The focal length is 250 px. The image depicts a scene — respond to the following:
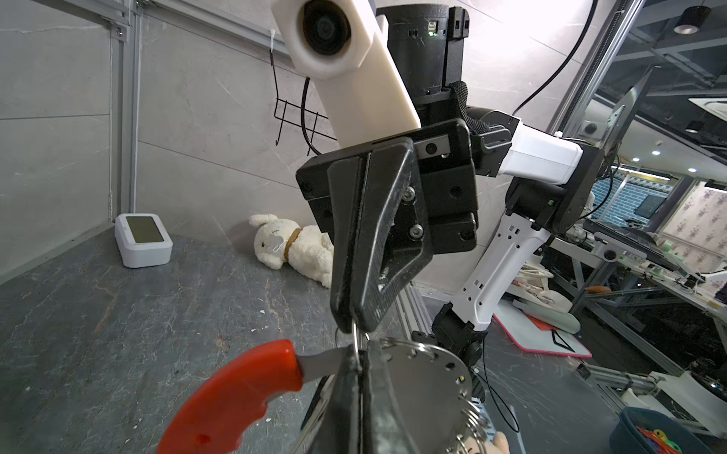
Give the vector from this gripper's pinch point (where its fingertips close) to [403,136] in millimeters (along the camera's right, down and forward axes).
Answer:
(22, -91, 44)

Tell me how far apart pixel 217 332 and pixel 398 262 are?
17.89 inches

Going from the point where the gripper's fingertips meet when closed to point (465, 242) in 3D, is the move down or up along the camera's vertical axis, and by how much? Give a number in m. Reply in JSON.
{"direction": "up", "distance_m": 0.037}

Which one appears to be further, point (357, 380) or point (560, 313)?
point (560, 313)

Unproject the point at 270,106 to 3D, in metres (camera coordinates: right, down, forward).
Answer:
(-0.222, -0.248, 0.611)

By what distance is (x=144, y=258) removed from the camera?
1.686 ft

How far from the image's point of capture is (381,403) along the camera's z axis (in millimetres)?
68

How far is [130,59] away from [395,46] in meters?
0.666

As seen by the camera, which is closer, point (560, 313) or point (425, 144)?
point (425, 144)

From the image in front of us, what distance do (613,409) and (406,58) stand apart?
0.876 meters

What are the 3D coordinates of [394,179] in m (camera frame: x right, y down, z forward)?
(0.014, -0.015, 0.111)

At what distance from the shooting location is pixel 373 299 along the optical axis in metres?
0.092

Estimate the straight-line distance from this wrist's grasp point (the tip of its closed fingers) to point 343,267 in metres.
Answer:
0.034

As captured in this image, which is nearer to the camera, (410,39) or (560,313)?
(410,39)

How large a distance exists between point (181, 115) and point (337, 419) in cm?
73.6

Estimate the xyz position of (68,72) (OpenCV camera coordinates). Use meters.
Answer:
(-0.526, -0.240, 0.453)

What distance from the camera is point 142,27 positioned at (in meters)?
0.534

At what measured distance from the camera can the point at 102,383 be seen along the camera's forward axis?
0.333 m

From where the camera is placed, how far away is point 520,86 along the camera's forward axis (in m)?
0.644

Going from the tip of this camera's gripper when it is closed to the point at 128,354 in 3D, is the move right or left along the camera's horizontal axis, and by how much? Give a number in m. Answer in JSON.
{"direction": "left", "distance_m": 0.344}

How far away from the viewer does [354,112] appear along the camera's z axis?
5.29 inches

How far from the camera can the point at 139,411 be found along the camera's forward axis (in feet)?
1.052

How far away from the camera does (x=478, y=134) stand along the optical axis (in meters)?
0.213

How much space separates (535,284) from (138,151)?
1.244 meters

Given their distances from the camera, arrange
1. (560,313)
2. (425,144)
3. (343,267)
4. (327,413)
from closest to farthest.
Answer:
(327,413)
(343,267)
(425,144)
(560,313)

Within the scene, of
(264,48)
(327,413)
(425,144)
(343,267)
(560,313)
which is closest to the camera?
(327,413)

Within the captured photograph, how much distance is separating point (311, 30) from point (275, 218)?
632 mm
